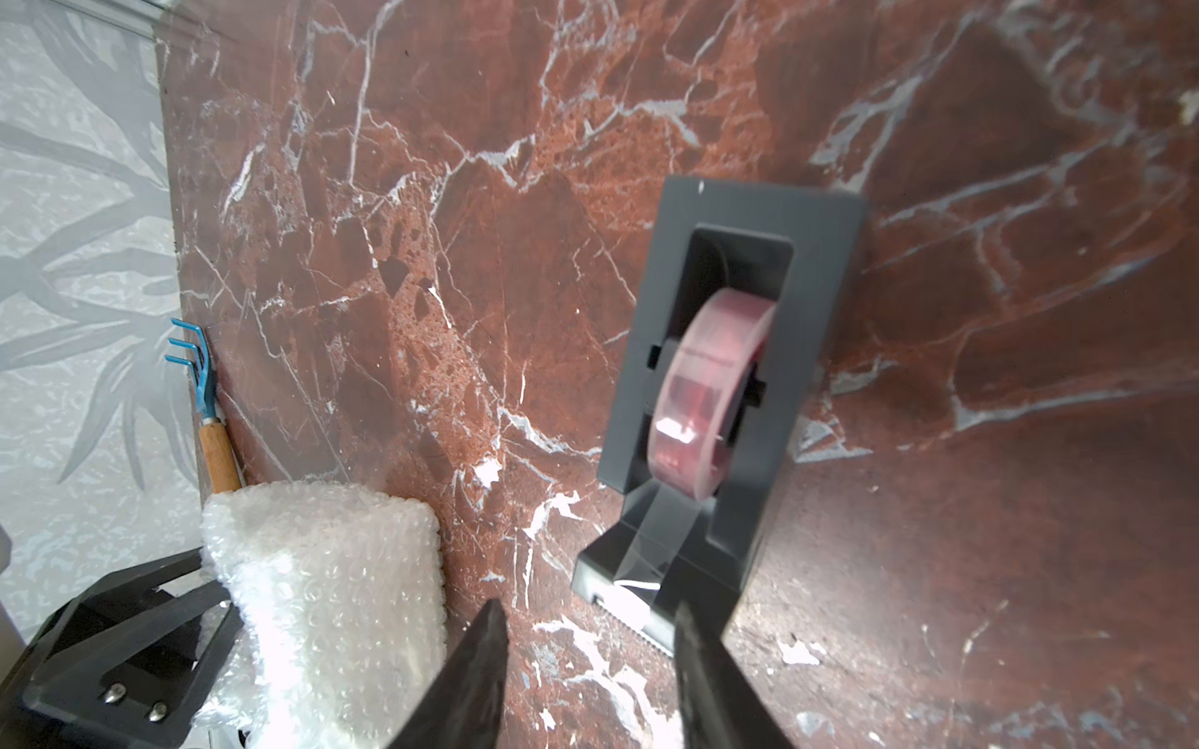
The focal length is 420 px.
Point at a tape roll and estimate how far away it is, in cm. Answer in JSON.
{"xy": [714, 360], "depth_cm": 8.8}
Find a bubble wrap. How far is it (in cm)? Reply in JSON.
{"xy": [322, 555], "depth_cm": 19.8}
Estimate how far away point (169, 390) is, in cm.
56.6
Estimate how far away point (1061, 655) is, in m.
0.110
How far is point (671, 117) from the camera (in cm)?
15.4
